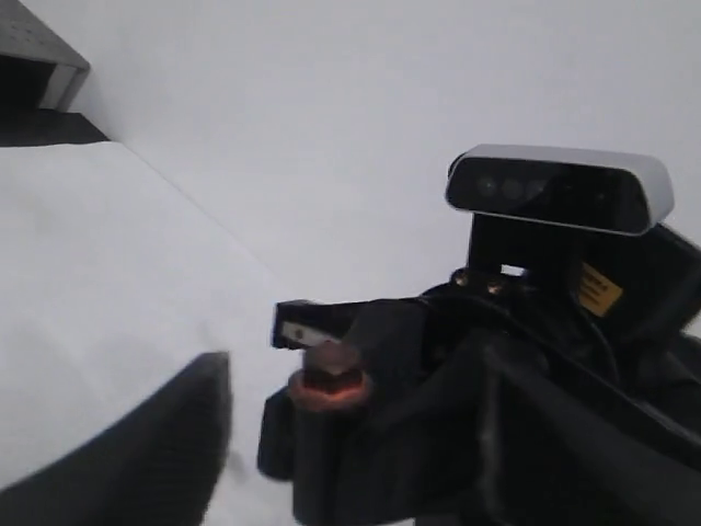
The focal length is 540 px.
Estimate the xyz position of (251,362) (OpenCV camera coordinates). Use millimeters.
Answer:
(-103, 126, 558)

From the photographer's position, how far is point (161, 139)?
0.704 meters

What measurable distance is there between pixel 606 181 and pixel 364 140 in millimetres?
464

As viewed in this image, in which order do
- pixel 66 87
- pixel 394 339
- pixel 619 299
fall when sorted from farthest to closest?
1. pixel 66 87
2. pixel 619 299
3. pixel 394 339

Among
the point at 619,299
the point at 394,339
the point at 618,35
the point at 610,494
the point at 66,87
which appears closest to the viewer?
the point at 610,494

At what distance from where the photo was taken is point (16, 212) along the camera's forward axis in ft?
1.654

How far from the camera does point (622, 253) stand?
0.229m

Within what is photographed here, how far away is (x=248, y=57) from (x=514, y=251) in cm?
51.7

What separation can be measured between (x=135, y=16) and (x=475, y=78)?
0.420 m

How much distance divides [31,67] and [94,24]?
103 millimetres

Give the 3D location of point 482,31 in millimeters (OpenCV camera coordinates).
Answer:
(138, -220, 575)

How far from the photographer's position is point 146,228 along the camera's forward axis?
61.5 centimetres

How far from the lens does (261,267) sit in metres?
0.717

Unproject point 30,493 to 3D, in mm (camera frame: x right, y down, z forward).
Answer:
(-39, 31, 66)

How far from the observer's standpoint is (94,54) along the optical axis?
697 mm

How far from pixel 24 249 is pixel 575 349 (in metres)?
0.463

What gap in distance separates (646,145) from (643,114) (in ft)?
0.103

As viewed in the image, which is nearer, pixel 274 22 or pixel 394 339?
pixel 394 339

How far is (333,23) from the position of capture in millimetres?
612

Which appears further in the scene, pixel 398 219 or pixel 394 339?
pixel 398 219

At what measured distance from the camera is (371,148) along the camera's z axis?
25.01 inches

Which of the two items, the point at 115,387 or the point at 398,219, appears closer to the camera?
the point at 115,387

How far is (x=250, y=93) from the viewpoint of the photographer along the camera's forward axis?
0.658 meters
